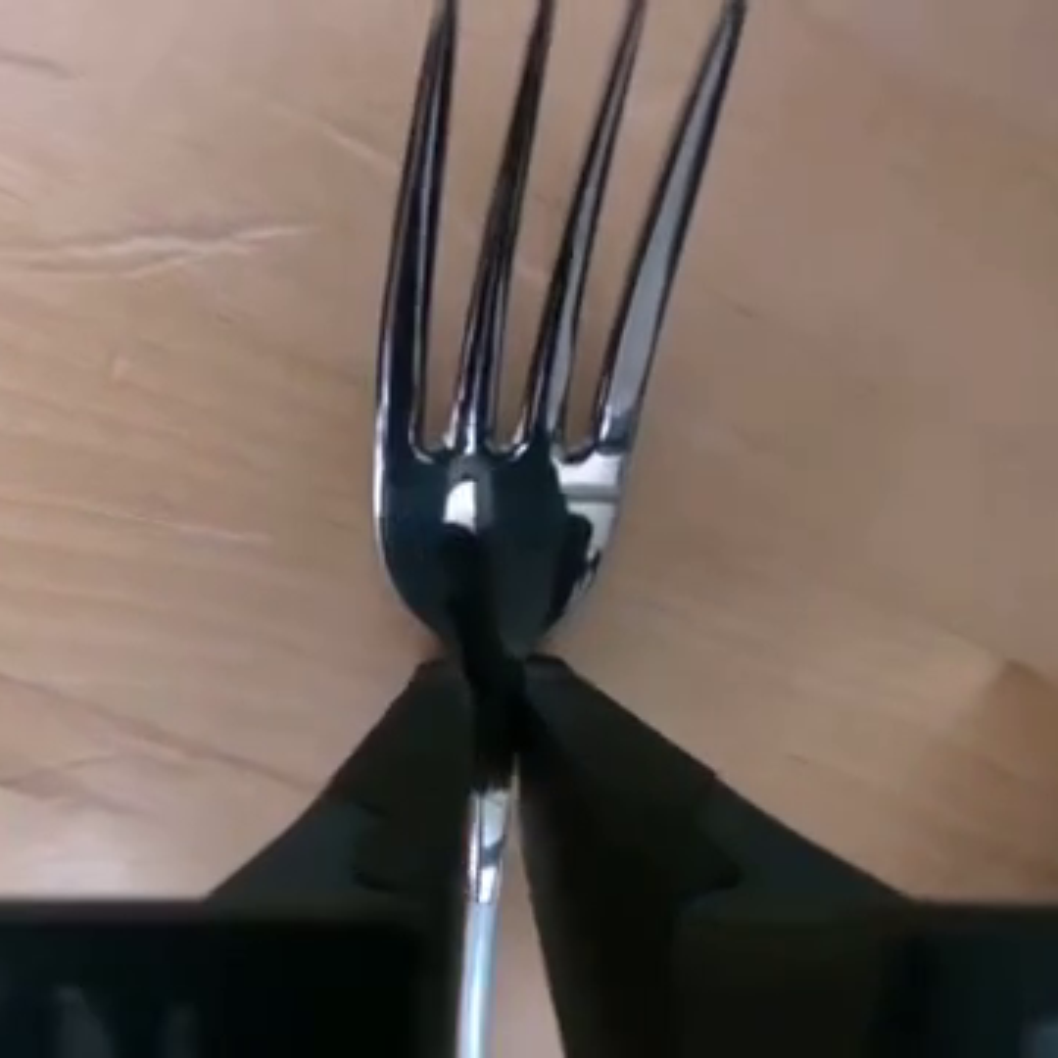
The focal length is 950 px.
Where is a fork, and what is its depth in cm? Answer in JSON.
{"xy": [498, 509], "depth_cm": 9.4}
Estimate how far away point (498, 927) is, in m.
0.114
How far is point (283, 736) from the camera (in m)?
0.104
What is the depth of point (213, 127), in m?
0.084
